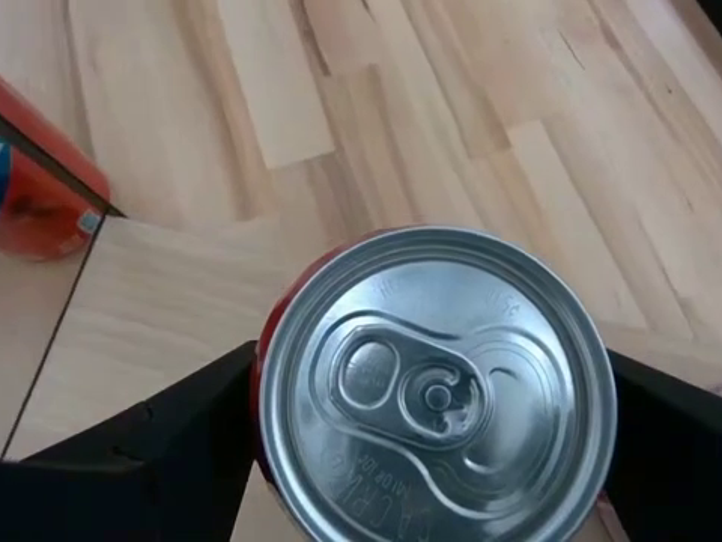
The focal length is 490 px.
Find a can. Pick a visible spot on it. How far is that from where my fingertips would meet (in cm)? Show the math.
Where the fingertips would meet: at (423, 356), depth ≈ 10.9 cm
Can: at (435, 399), depth ≈ 7.9 cm
Forward = object depth − fingertip depth = 7.9 − 10.9 = -3.0 cm
Right of the fingertips ≈ -0.1 cm
Down from the fingertips ≈ 0.2 cm
Total distance = √(forward² + right² + down²) = √((-3.0)² + (-0.1)² + 0.2²) = 3.0 cm
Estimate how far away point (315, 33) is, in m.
0.306
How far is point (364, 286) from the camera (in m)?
0.085
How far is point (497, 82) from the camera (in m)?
0.294
